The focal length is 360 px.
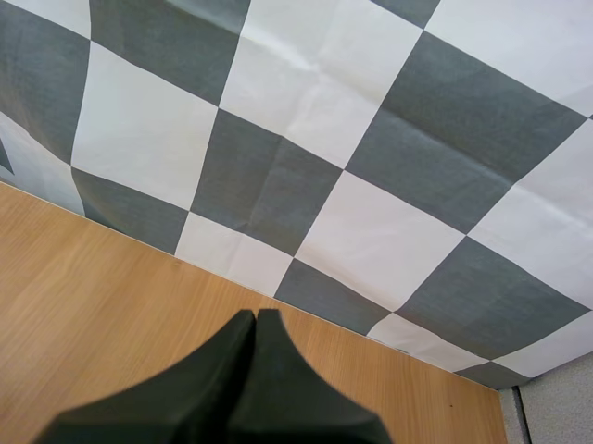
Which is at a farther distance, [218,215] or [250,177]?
[218,215]

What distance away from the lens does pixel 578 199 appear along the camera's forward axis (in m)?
0.341

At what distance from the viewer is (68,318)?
1.361ft

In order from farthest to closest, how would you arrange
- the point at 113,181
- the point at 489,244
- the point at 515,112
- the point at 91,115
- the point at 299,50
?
1. the point at 113,181
2. the point at 91,115
3. the point at 489,244
4. the point at 299,50
5. the point at 515,112

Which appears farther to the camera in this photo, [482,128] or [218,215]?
[218,215]

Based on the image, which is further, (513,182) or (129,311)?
(129,311)

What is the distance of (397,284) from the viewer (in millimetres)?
466

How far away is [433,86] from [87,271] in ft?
1.496

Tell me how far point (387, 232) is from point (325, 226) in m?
0.076

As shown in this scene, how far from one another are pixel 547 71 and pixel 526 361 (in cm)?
38.0

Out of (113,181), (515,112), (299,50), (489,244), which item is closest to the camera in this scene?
(515,112)

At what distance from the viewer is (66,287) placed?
1.432ft

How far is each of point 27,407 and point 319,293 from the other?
352 mm

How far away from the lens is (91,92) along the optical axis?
0.414 meters

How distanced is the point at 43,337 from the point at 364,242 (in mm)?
383

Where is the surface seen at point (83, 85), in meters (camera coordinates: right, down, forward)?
(-0.249, -0.163, 0.411)

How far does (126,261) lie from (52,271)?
85mm

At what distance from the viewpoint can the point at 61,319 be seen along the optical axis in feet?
1.351

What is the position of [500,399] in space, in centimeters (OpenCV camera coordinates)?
(32.2, 27.7, 56.7)

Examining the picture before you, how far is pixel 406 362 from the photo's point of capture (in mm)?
549

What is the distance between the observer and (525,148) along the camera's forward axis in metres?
0.330

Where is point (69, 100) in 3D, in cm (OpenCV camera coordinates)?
(-27.3, -14.9, 42.3)

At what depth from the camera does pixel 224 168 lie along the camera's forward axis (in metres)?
0.441
